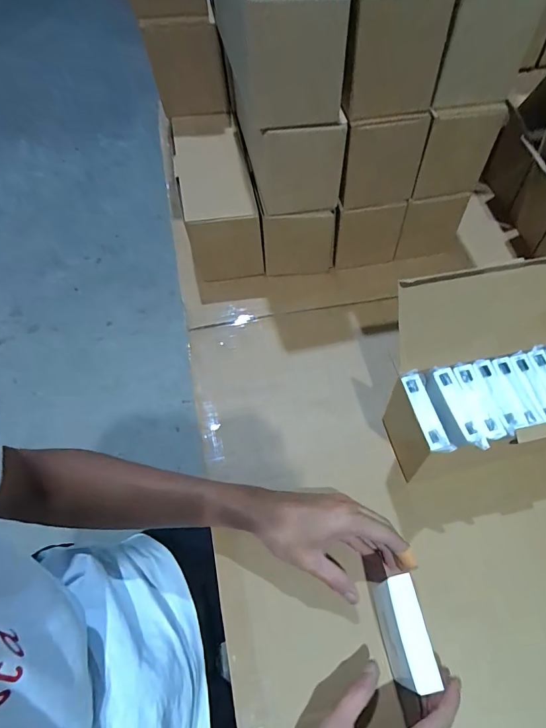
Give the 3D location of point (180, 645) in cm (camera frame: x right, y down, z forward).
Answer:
(-10.3, 31.6, 40.1)

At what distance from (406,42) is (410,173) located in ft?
0.417

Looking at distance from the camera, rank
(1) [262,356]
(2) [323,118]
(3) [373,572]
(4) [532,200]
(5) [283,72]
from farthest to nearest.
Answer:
1. (4) [532,200]
2. (1) [262,356]
3. (2) [323,118]
4. (5) [283,72]
5. (3) [373,572]

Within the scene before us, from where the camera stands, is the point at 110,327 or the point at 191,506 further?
the point at 110,327

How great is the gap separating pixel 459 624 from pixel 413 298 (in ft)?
1.081

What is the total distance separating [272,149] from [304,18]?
4.49 inches

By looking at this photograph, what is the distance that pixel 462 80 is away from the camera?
0.456m

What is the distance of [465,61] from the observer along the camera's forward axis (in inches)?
17.46

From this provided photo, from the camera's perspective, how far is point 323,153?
1.604 feet

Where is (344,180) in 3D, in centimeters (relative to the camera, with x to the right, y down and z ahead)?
(9.2, -21.0, 51.8)

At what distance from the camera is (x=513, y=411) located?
0.363 meters

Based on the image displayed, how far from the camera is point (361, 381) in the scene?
1.670 feet

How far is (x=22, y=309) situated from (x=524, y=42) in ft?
5.644

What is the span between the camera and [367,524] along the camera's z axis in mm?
336

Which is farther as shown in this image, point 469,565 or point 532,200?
point 532,200

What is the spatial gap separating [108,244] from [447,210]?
1543mm

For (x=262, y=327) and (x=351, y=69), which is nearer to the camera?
(x=351, y=69)

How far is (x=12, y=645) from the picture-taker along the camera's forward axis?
249 mm

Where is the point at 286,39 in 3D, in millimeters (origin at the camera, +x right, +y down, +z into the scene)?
(18, -262, 392)

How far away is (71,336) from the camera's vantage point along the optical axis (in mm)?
1604

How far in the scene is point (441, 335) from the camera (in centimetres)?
38.8

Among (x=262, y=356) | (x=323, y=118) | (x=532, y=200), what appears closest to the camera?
(x=323, y=118)

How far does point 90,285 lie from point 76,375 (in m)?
0.423
